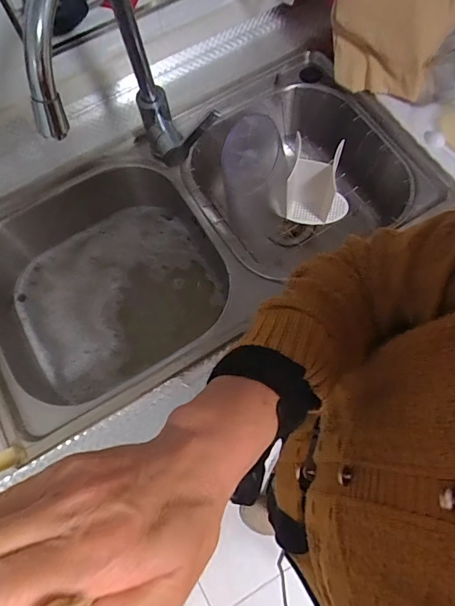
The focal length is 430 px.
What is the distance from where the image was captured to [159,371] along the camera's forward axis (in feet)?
1.92

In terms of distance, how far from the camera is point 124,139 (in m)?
0.70

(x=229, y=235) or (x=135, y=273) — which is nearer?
(x=229, y=235)

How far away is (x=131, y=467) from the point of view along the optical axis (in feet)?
0.64

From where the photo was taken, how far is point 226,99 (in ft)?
2.34

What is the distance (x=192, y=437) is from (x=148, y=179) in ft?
1.96

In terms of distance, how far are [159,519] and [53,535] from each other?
0.133ft

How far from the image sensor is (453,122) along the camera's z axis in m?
0.67

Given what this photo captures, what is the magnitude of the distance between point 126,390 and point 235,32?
0.64 meters

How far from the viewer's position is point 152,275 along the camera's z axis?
78.0 cm

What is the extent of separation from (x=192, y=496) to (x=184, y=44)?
80.0 centimetres

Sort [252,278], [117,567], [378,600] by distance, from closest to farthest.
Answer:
[117,567] → [378,600] → [252,278]

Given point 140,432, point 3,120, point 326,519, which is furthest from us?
point 3,120

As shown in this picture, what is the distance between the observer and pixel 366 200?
76.1 centimetres

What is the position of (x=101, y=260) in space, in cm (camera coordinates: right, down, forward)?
(-23.3, -7.9, 79.7)

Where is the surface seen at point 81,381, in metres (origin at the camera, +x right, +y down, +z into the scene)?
(-0.243, 0.130, 0.714)

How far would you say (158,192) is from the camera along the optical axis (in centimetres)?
77.4

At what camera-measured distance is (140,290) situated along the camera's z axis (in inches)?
30.30

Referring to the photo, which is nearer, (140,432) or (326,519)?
(326,519)

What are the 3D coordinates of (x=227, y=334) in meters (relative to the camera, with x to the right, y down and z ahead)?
(0.000, 0.043, 0.591)

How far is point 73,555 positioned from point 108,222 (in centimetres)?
73.3

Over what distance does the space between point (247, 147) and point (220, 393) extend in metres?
0.47

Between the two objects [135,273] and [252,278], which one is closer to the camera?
[252,278]
